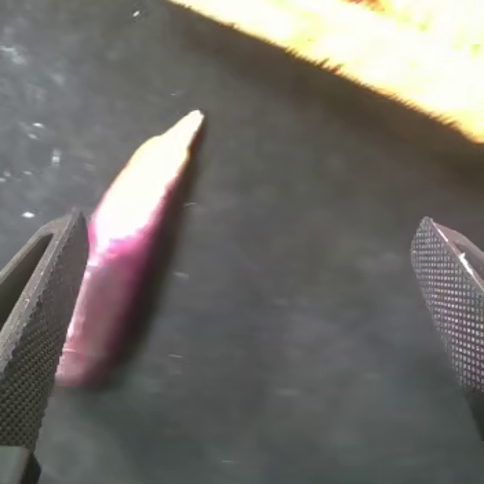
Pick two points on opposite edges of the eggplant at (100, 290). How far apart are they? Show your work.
True size ≈ 15.7 cm
Edge pixels: (66, 385), (159, 135)
Size in pixels = √((159 - 66)² + (385 - 135)²) = 267 px
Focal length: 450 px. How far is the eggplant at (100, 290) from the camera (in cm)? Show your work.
Depth = focal length · true size / size in pixels = 450 · 15.7 / 267 = 26.5 cm
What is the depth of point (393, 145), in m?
0.243
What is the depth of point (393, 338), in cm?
25.3
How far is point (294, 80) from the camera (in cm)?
25.0
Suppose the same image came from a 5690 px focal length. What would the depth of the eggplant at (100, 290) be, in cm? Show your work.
Depth = focal length · true size / size in pixels = 5690 · 15.7 / 267 = 334.6 cm
